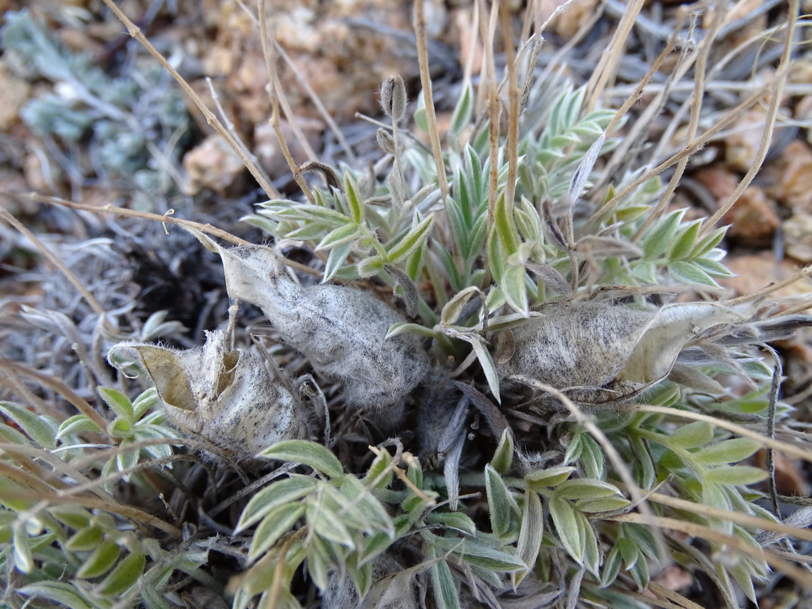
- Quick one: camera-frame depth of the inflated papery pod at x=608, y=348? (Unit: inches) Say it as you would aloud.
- two inches
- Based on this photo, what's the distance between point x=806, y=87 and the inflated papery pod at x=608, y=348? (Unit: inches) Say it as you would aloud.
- two inches
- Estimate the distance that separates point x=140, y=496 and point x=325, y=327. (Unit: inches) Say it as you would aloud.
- one inch
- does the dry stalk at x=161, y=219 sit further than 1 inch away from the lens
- yes
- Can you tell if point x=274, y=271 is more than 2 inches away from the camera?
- yes
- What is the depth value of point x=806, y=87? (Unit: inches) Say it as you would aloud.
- four inches
